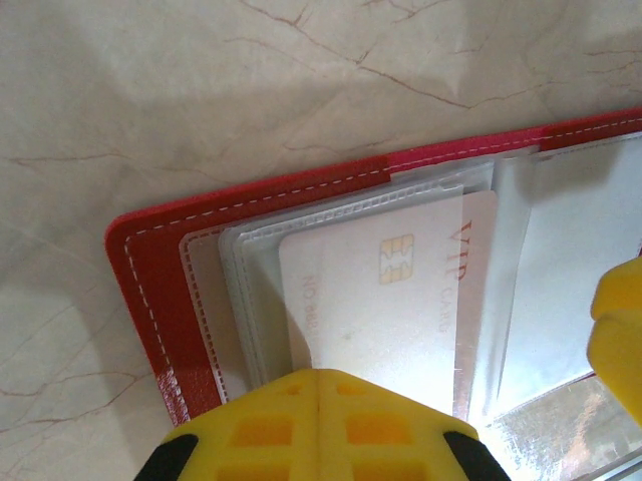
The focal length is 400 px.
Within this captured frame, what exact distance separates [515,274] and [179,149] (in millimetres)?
94

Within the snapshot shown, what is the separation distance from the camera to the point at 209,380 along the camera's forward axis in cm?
9.0

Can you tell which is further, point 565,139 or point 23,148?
point 565,139

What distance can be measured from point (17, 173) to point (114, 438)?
64 mm

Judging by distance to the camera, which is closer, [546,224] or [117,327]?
[117,327]

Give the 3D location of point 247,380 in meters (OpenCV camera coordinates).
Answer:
(-0.016, 0.033, 0.093)

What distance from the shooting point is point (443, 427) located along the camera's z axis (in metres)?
0.064

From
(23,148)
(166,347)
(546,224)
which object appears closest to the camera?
(23,148)

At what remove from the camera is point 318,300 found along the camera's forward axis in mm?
86

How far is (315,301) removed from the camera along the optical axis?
86 millimetres

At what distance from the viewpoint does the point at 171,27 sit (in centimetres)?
6.3

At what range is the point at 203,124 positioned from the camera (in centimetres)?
7.1

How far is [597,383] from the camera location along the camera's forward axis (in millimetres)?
175

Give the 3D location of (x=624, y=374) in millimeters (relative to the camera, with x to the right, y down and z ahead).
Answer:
(64, 28, 81)

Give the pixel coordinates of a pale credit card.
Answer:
(381, 301)

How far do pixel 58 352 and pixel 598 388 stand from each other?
210 millimetres

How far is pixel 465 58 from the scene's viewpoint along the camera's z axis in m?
0.085

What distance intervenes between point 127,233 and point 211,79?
0.105 feet
